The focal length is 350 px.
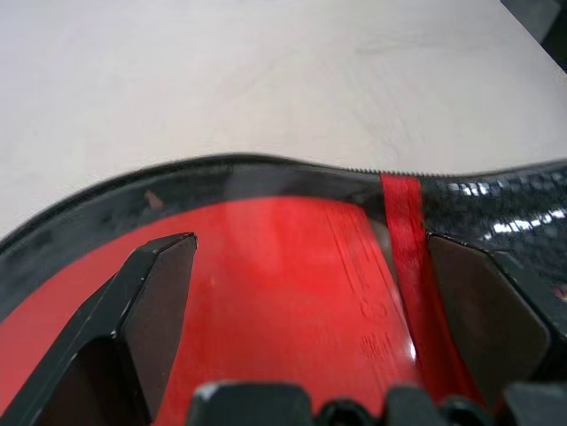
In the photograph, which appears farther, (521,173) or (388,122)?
(388,122)

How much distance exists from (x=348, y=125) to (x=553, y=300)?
14.8cm

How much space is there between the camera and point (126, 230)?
0.126m

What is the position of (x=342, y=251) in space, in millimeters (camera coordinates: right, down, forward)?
(19, 12, 111)

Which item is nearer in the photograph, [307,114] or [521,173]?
[521,173]

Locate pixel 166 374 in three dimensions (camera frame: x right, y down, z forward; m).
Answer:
(-0.025, 0.035, 0.076)

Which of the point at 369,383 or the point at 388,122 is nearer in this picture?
the point at 369,383

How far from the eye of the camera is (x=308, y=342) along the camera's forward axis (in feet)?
0.329

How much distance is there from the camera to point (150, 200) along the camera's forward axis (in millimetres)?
129

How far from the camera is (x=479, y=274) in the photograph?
0.080 meters

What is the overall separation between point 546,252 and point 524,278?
43mm

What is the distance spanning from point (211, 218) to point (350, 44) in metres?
0.184

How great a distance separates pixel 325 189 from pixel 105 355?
0.294ft

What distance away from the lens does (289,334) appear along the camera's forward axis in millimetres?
102

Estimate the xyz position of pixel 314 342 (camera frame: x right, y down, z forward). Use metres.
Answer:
(0.009, 0.036, 0.100)

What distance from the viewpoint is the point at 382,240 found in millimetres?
110

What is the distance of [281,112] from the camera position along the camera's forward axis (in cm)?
20.9

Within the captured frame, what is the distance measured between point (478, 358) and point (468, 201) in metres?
0.053

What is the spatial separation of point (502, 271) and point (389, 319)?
0.122 ft

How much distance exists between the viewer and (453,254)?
0.093 m

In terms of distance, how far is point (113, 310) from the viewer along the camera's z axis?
0.203 ft
